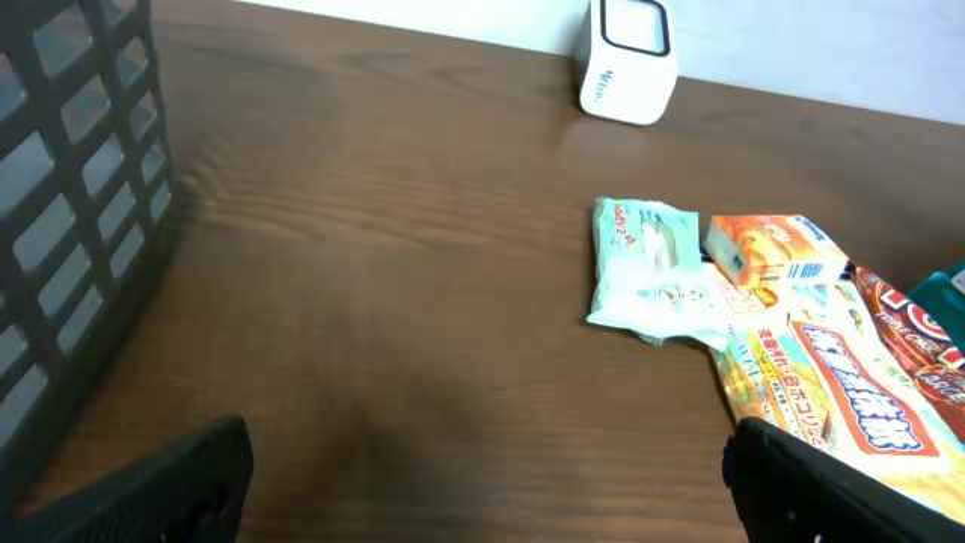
The horizontal offset in the image from the tool tip to the packet located at [655, 300] is 10 cm to the right.
Moving straight along its axis, the tool tip reaches the level of the packet located at [655, 300] after 18 cm.
